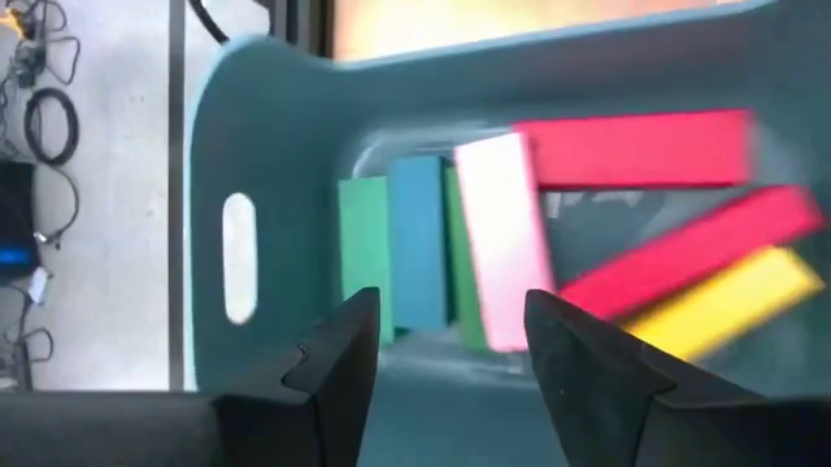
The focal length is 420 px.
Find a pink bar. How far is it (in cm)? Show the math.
Location: (504, 240)
Edge pixels: (489, 138), (525, 348)
Apparent size = √((525 - 489)² + (348 - 138)²) = 213 px
Real size ≈ 7.1 cm
Depth = focal length × real size / apparent size = 420 × 7.1 / 213 = 14.0 cm
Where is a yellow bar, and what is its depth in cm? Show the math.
Location: (708, 302)
Edge pixels: (708, 278), (738, 336)
Apparent size = √((738 - 708)² + (336 - 278)²) = 65 px
Real size ≈ 1.8 cm
Depth = focal length × real size / apparent size = 420 × 1.8 / 65 = 11.6 cm
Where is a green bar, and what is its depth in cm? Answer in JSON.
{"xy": [366, 253], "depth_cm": 18.2}
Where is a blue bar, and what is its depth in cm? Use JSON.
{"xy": [418, 240], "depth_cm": 17.0}
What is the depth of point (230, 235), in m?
0.157
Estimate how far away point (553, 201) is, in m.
0.164
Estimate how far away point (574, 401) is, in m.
0.078
